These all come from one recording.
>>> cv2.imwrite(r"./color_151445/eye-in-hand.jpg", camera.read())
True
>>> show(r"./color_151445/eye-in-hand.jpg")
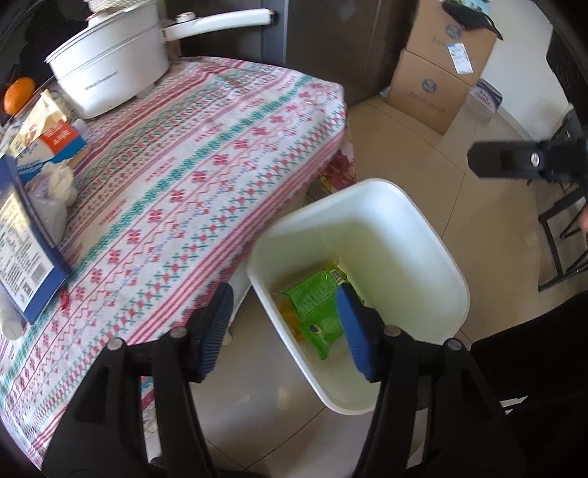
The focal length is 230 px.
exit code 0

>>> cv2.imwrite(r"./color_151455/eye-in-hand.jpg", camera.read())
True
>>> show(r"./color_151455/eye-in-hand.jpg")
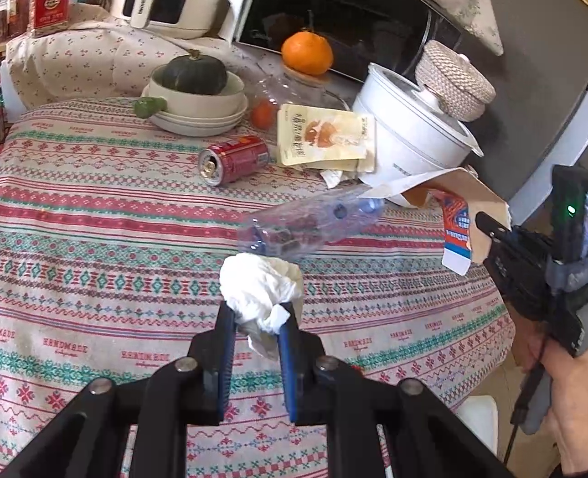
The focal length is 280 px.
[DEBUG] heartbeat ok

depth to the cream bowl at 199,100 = 0.325 m.
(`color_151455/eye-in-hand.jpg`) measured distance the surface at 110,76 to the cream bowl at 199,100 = 0.242 m.
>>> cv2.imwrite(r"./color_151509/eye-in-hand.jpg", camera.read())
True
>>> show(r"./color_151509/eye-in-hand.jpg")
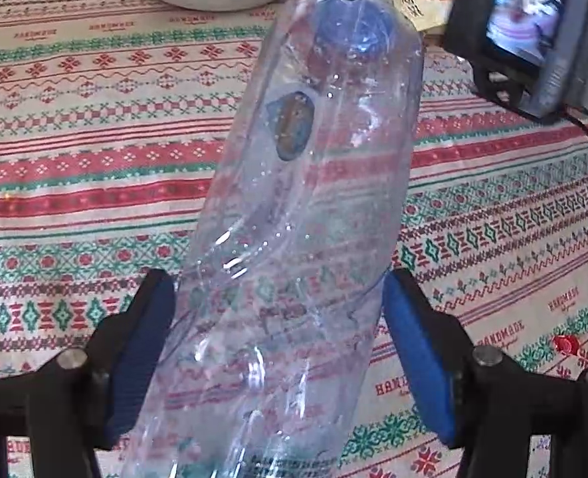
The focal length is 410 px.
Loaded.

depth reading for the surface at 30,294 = 0.179 m.
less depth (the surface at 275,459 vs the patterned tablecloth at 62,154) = The surface at 275,459.
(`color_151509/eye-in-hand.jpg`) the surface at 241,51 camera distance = 0.290 m.
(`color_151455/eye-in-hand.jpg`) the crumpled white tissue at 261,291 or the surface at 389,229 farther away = The surface at 389,229.
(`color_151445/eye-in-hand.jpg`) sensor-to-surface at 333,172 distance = 0.403 m.
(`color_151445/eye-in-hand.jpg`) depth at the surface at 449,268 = 0.229 m.
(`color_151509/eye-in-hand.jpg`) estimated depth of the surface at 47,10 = 0.274 m.
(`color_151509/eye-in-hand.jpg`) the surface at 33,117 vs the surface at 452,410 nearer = The surface at 452,410.
